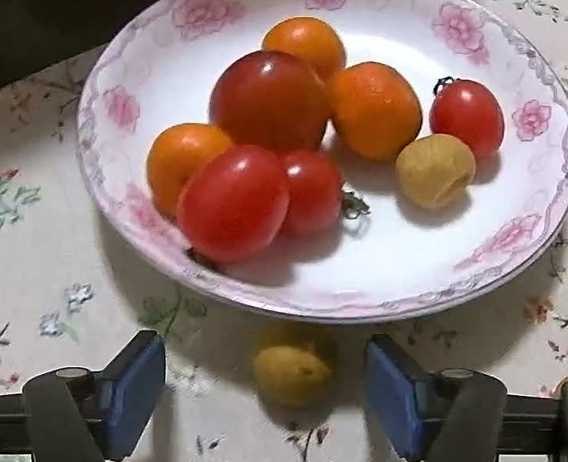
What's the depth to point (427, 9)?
Maybe 0.240 m.

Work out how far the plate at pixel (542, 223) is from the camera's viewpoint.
That's 0.166 m.

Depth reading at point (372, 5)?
Somewhere near 0.248 m.

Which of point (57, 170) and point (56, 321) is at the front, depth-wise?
That's point (56, 321).

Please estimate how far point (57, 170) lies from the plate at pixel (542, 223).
My estimate is 0.182 m.

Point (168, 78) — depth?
I'd say 0.228 m.

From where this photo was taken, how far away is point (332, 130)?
Roughly 0.217 m.

